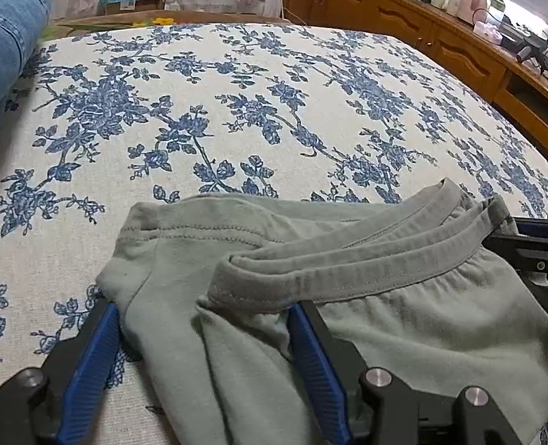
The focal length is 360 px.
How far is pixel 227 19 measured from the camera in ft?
4.03

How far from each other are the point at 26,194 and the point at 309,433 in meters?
0.16

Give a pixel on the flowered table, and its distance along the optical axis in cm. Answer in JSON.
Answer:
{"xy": [210, 112], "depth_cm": 21.8}

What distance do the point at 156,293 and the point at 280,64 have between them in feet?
0.83

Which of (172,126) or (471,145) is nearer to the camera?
(172,126)

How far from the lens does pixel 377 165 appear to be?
0.720ft

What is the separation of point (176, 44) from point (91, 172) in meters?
0.19

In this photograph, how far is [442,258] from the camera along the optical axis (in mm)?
149

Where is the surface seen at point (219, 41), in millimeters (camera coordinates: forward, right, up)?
(310, -47, 176)

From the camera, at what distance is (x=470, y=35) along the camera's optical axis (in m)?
1.10

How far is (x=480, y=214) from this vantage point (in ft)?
0.60

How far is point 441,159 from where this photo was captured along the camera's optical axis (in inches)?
9.80

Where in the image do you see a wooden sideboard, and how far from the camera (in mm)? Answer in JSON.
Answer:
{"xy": [469, 43], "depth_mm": 1118}

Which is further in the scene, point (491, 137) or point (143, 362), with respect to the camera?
point (491, 137)

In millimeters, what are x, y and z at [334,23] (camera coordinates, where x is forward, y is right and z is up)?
(1723, 378, 1080)

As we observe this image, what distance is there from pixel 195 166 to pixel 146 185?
1.16 inches

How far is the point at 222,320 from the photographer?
0.368 feet

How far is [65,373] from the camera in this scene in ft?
0.23

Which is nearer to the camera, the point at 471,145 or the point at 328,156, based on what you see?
the point at 328,156
